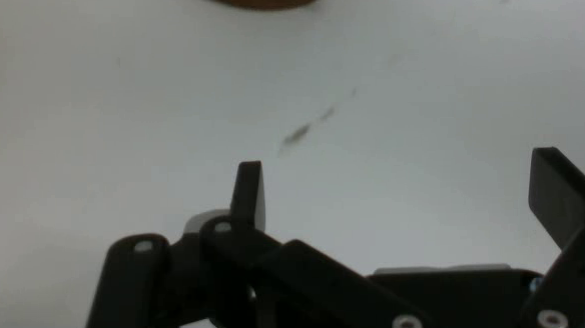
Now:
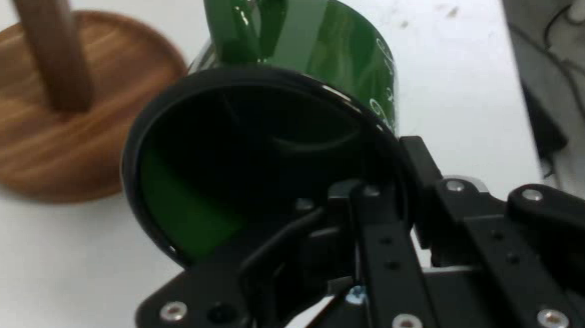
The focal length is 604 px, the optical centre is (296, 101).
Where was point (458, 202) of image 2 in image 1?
on the gripper
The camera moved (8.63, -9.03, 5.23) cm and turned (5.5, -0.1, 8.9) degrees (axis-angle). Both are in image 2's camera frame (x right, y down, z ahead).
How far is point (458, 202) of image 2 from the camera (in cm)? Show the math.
Match in image 1: it moves with the camera, so can't triangulate
Depth by eye ≈ 14.4 cm
